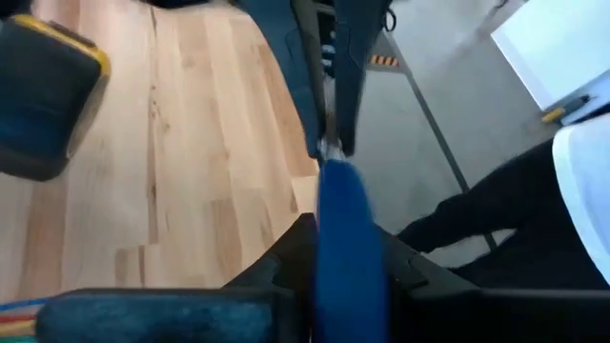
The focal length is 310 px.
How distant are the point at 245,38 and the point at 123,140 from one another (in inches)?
11.43

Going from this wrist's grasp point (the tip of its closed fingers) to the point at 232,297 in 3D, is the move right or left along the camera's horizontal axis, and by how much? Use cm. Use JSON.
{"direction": "left", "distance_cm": 1.9}

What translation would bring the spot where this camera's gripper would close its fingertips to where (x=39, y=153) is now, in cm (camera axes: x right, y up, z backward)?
(-15.7, 3.0, -5.9)

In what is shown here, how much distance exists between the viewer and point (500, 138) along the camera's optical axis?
2.310 meters

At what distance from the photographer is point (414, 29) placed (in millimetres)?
2630

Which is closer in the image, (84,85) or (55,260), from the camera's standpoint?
(84,85)

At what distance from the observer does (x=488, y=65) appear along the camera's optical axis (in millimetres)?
2850

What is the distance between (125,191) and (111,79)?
6.64 inches

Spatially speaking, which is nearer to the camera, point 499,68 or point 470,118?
point 470,118

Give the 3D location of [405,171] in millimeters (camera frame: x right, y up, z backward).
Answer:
(558, 12, -1749)

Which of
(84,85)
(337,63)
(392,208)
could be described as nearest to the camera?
(337,63)

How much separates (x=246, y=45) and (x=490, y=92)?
2.671m

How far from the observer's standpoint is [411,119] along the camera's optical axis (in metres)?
2.007

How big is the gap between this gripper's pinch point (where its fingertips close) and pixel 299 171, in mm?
353

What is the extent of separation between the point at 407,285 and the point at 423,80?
2.489 m

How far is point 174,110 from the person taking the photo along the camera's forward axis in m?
0.429

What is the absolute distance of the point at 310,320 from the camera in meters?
0.061

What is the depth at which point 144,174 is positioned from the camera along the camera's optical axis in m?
0.372

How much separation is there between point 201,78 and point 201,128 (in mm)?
93

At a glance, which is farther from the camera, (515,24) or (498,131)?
(515,24)

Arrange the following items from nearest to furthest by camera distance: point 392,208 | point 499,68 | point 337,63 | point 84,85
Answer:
point 337,63 < point 84,85 < point 392,208 < point 499,68

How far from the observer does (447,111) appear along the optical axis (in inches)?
87.15

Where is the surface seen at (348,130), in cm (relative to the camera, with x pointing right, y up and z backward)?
(1.7, 1.8, -12.9)

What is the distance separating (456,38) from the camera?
112.58 inches

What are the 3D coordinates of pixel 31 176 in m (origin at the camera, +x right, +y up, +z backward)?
(-0.161, -0.002, -0.179)

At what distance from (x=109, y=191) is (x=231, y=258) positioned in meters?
0.158

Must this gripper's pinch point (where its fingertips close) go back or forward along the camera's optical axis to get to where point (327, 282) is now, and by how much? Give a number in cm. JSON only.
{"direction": "back", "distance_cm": 4.7}
